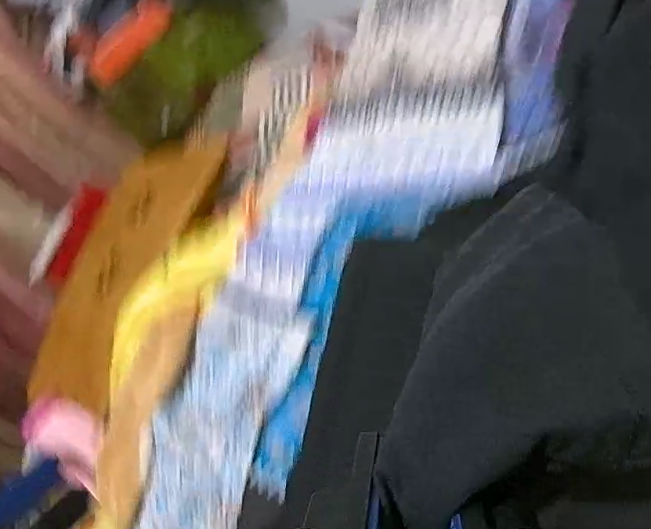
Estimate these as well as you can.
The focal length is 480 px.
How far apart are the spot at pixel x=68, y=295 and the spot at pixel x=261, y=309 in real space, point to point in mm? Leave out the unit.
589

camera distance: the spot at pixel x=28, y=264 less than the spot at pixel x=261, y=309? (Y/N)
N

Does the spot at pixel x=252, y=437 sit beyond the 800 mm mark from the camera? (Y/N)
N

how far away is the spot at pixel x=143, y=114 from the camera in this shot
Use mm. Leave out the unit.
1498

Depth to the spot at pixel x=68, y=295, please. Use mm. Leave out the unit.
838

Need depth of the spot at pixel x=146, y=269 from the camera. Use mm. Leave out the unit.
694

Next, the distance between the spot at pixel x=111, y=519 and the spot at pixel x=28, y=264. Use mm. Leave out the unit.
1372

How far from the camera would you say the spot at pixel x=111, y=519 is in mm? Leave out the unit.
379

